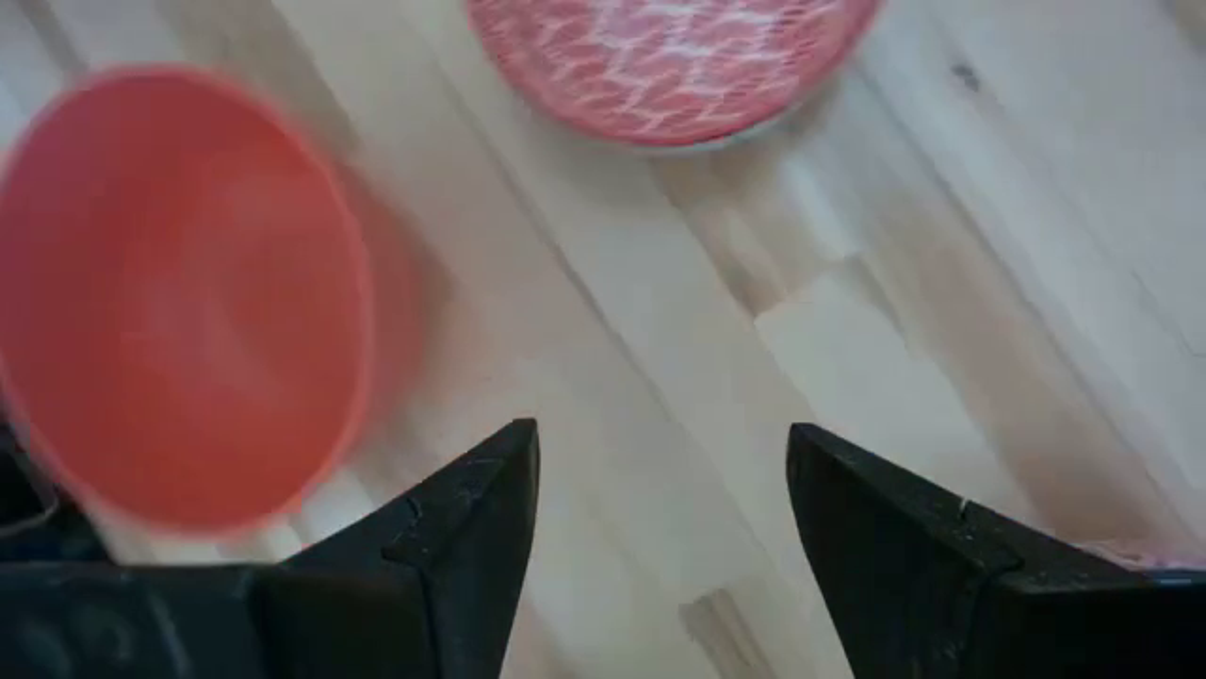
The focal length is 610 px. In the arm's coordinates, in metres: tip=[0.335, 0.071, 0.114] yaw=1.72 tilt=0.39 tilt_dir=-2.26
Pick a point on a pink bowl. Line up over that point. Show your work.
Pink bowl: at (671, 55)
Where the gripper would land: (727, 371)
Offset right in the image ≈ -0.020 m
Offset up in the image ≈ 0.113 m
Image right, in the arm's axes = (cos(yaw), sin(yaw)) = (cos(1.72), sin(1.72)) = (-0.149, 0.989)
Image up, in the arm's axes = (-sin(yaw), cos(yaw)) = (-0.989, -0.149)
Move = offset right · image right + offset up · image up = -0.020 · (-0.149, 0.989) + 0.113 · (-0.989, -0.149) = (-0.109, -0.037) m
New position = tip + move = (0.335, 0.071) + (-0.109, -0.037) = (0.226, 0.034) m
Distance to move = √((-0.109)² + (-0.037)²) = 0.115 m
Lined up before moving (within 0.02 m)? 0.115 ≥ 0.02, so no
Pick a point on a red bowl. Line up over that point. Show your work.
Red bowl: at (170, 283)
Where the gripper would land: (727, 371)
Offset right in the image ≈ -0.223 m
Offset up in the image ≈ 0.033 m
Image right, in the arm's axes = (cos(yaw), sin(yaw)) = (cos(1.72), sin(1.72)) = (-0.149, 0.989)
Image up, in the arm's axes = (-sin(yaw), cos(yaw)) = (-0.989, -0.149)
Move = offset right · image right + offset up · image up = -0.223 · (-0.149, 0.989) + 0.033 · (-0.989, -0.149) = (0.001, -0.225) m
New position = tip + move = (0.335, 0.071) + (0.001, -0.225) = (0.336, -0.154) m
Distance to move = √(0.001² + (-0.225)²) = 0.225 m
Lined up before moving (within 0.02 m)? 0.225 ≥ 0.02, so no
